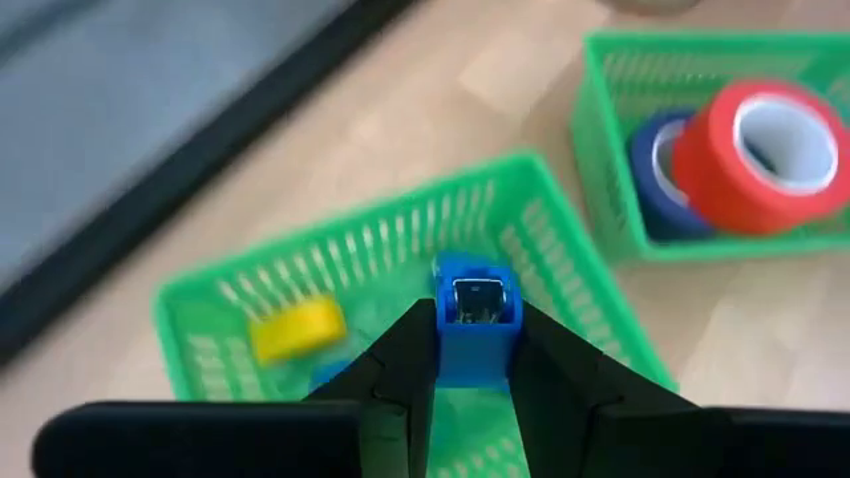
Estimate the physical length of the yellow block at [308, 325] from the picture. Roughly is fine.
0.04 m.
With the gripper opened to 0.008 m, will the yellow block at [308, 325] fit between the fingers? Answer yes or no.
No.
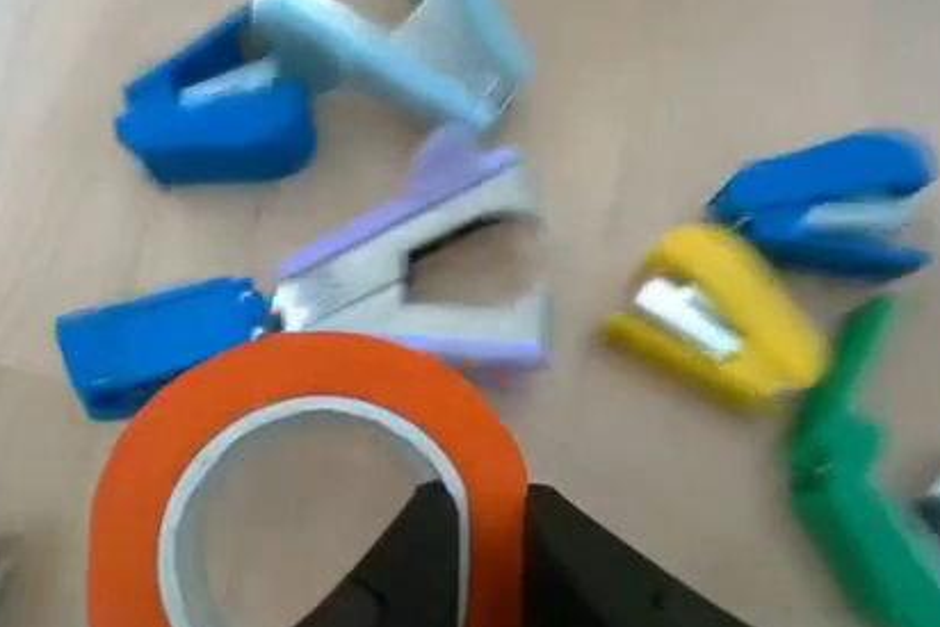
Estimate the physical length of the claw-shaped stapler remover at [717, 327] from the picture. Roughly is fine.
0.04 m.
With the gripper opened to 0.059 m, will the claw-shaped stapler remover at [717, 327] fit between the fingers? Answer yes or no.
Yes.
